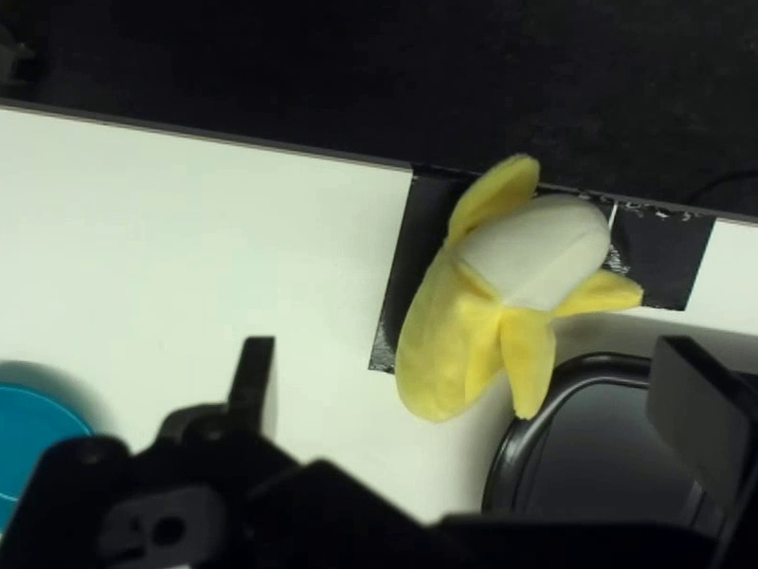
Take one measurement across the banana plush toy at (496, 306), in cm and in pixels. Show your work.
Actual span ≈ 11.8 cm
Endpoints: (403, 404), (593, 204)
Span in pixels = √((593 - 403)² + (404 - 204)²) = 276 px
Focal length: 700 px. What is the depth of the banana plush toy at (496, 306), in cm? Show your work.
Distance = focal length × actual span / span in pixels = 700 × 11.8 / 276 = 29.9 cm
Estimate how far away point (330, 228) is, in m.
0.346
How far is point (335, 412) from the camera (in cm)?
38.1
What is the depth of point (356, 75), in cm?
108.3
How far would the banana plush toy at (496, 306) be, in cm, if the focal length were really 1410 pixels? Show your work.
Distance = focal length × actual span / span in pixels = 1410 × 11.8 / 276 = 60.3 cm
